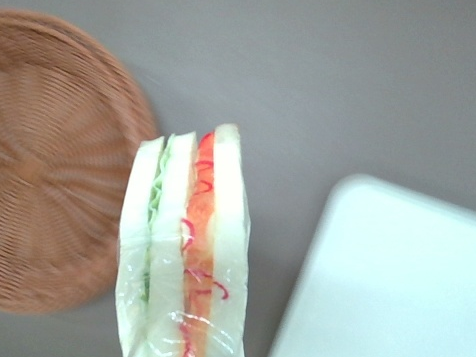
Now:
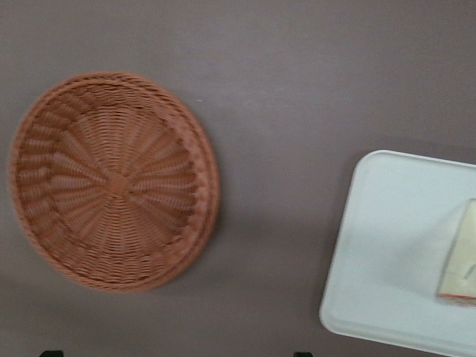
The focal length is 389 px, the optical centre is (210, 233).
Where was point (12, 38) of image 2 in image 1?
out of view
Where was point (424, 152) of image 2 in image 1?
[416, 190]
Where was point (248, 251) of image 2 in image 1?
hidden
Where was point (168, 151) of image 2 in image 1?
[103, 136]
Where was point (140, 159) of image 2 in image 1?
[65, 140]
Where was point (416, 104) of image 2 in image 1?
[414, 131]
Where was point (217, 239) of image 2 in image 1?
hidden
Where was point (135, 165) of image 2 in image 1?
[57, 147]
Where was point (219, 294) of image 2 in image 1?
hidden
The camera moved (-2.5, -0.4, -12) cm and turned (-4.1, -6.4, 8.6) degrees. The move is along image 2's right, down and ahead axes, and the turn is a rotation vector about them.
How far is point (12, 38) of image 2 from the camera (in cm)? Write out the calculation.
In image 1: out of view, so can't triangulate
Estimated depth ~ 54.1 cm
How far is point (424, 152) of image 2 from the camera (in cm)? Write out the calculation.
In image 1: (416, 190)
Lens distortion: small
With the camera's turn undone = (416, 190) rotated by (4.1, 6.4, -8.6) degrees = (467, 121)
Shift in x = 467 - 424 = 43 px
Pixels from centre = 467 - 210 = 257 px
Depth = (focal length * move right - pixels from centre * move ahead) / shift = (389 * (-2.5) - 257 * (-12)) / 43 = (-972.5 - (-3084)) / 43 = 2111.5 / 43 = 49.1 cm
